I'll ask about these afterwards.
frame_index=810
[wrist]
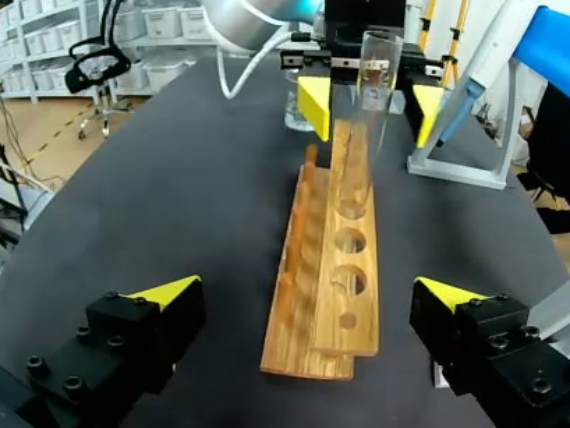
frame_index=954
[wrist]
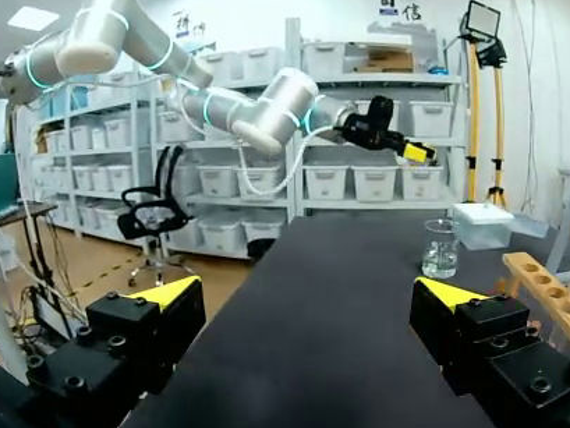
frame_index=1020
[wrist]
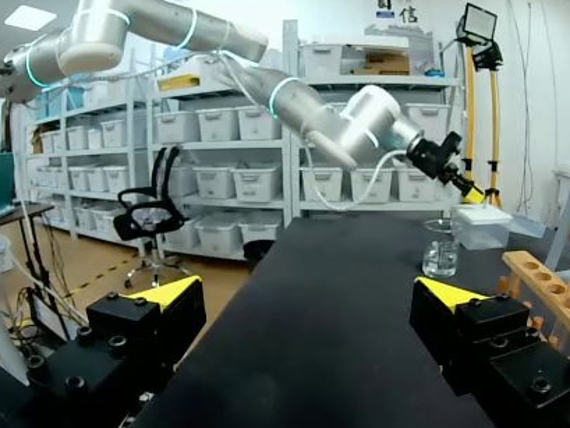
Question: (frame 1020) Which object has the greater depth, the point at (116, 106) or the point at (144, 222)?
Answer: point at (116, 106)

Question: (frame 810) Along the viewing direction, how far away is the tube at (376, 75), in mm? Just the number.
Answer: 136

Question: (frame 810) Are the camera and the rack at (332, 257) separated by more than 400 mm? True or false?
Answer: false

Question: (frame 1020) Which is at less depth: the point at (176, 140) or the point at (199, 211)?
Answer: point at (176, 140)

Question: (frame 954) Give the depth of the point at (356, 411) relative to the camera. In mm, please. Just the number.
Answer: 206

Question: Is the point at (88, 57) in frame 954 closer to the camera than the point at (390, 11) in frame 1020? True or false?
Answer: true

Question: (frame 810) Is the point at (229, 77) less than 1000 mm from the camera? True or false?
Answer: true

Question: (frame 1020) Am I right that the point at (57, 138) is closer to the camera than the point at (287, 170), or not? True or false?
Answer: false

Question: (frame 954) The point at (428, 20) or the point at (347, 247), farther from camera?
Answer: point at (428, 20)

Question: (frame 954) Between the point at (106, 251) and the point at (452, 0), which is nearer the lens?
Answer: point at (452, 0)

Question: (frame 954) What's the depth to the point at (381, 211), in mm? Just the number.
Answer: 2084

